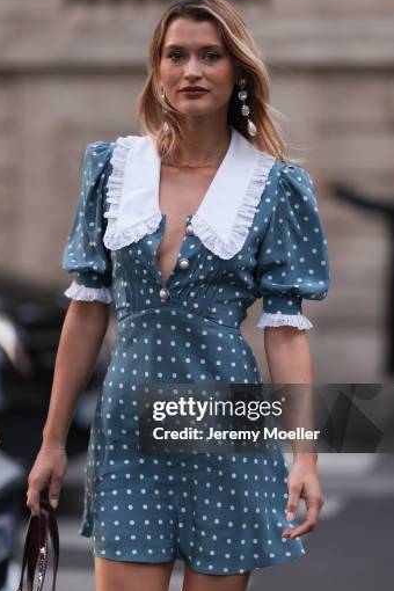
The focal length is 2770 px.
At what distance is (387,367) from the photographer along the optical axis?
58.2 ft

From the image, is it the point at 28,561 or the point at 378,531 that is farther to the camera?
the point at 378,531

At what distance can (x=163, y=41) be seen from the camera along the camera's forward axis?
18.4ft

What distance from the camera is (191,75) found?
550 cm

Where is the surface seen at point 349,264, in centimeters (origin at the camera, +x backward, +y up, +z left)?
(-2402, 27, -132)

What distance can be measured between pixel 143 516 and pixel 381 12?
18827mm

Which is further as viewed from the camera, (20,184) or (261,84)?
(20,184)

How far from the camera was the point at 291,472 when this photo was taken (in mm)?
5443

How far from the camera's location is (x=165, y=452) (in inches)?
214

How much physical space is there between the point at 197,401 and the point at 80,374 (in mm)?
268

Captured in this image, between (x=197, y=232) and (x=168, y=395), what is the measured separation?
0.33 meters

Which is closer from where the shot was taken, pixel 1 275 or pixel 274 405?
pixel 274 405

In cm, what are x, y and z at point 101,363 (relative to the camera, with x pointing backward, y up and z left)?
(-1340, -33, 46)

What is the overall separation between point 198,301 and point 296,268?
0.24 meters

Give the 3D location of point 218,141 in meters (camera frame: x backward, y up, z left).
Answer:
(-5.72, 0.32, -0.04)

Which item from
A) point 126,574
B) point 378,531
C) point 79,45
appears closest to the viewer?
point 126,574

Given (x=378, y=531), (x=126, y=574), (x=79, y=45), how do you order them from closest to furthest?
(x=126, y=574) → (x=378, y=531) → (x=79, y=45)

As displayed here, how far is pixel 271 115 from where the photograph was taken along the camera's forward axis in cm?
587

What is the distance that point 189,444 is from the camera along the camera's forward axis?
547 cm

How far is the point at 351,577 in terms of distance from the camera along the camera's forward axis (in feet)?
35.4

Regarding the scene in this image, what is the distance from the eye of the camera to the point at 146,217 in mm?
5524

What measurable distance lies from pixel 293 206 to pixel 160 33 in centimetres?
44

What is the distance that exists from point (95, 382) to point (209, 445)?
8018mm
